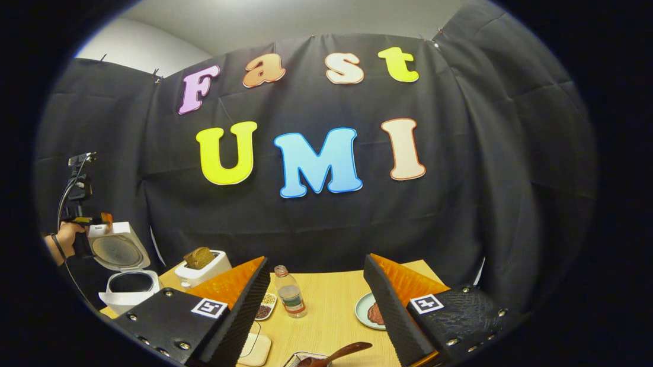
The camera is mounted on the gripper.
Please report the distance between the lens and the spot at 210,151.
[a] 304.9 cm
[b] 602.1 cm
[c] 154.4 cm
[d] 78.2 cm
Answer: d
the depth at the spot at 323,232?
[a] 14.6 cm
[b] 80.0 cm
[c] 45.3 cm
[d] 25.7 cm
Answer: b
What's the spatial distance between the spot at 210,151 and the spot at 279,216?
[a] 33.6 cm
[b] 48.3 cm
[c] 23.3 cm
[d] 69.5 cm
Answer: b
How much distance separates the camera from the spot at 311,183?
[a] 79.9 cm
[b] 49.2 cm
Answer: a
distance from camera to the spot at 279,209?
[a] 41.2 cm
[b] 80.8 cm
[c] 310.5 cm
[d] 158.4 cm
Answer: b
